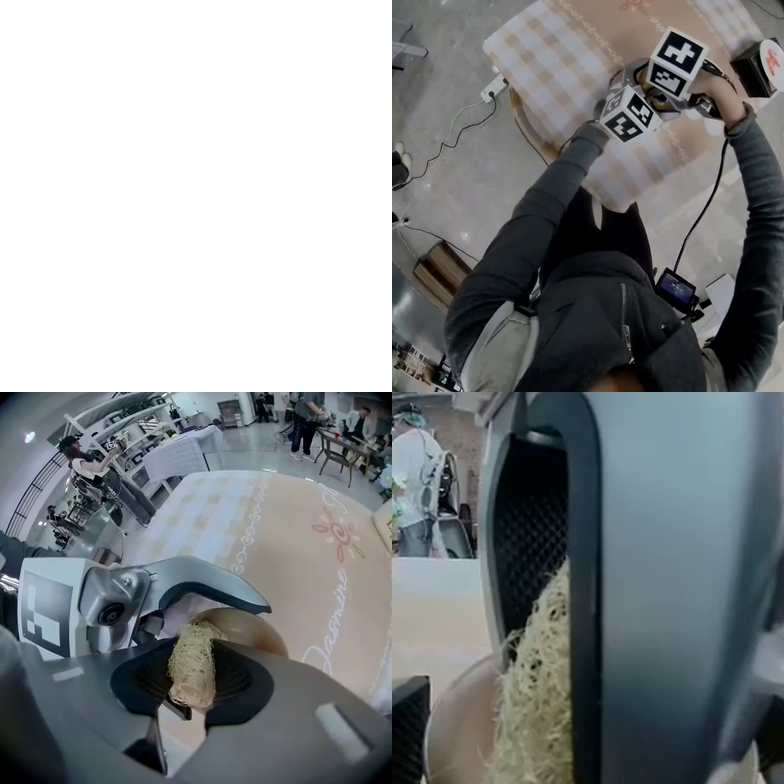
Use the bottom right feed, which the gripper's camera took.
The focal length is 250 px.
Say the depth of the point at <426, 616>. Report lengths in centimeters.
26.3 cm
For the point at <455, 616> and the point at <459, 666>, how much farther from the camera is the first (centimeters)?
8.6 cm
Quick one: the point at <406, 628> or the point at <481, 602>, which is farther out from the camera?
The point at <481, 602>
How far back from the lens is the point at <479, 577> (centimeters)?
42.7 cm
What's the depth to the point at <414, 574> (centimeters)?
40.9 cm
